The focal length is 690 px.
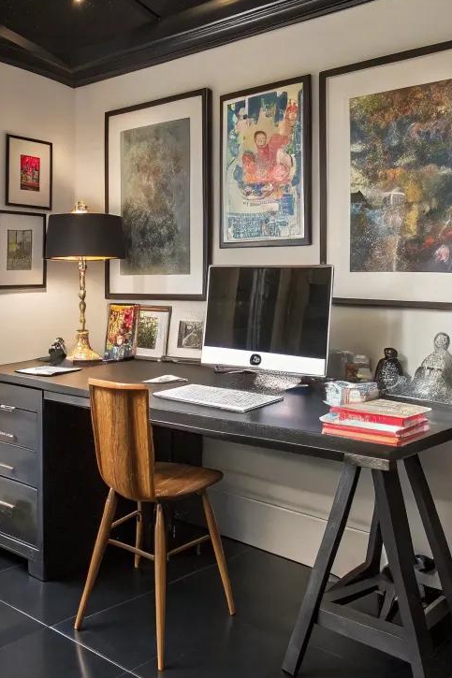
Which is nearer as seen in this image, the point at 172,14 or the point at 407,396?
the point at 407,396

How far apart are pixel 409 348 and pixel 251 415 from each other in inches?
31.3

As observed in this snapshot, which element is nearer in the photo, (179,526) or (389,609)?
(389,609)

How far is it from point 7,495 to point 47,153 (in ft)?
5.93

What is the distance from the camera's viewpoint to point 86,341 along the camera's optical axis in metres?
3.44

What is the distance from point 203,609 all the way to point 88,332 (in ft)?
5.43

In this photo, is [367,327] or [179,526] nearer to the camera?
[367,327]

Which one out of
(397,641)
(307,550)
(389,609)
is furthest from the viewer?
(307,550)

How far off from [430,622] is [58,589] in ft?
4.55

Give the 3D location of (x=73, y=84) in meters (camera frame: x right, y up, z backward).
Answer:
(-0.88, 1.48, -3.80)

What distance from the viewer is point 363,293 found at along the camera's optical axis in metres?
2.83

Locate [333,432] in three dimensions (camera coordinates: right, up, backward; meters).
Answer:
(0.30, -0.25, -2.09)

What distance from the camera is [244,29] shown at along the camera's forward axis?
3044mm

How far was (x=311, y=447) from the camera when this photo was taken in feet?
6.79

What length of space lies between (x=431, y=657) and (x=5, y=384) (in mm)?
1857

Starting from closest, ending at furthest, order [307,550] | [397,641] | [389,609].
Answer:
[397,641]
[389,609]
[307,550]

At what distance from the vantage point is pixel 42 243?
3.71 metres

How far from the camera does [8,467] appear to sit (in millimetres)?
2992

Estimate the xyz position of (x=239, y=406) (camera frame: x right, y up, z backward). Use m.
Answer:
(0.04, -0.21, -2.35)

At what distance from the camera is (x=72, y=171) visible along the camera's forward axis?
3.86m

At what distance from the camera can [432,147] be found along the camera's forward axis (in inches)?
102

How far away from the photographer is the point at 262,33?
303 cm

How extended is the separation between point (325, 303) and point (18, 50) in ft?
7.07
